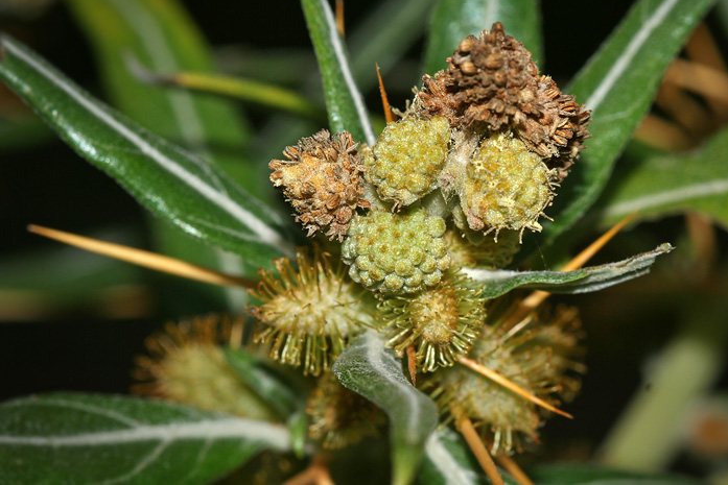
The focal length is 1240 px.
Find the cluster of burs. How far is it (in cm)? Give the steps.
Location: (421, 211)
Edges: (286, 361), (540, 76)
Size in pixels = √((540 − 286)² + (361 − 76)²) = 382 px
Actual size ≈ 1.8 cm
Distance from the camera = focal length × actual size / size in pixels = 1240 × 1.8 / 382 = 5.8 cm
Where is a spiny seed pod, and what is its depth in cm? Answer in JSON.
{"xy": [515, 365], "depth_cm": 6.6}
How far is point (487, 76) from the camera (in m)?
0.056
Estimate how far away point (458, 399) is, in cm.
6.5
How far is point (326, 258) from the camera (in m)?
0.065
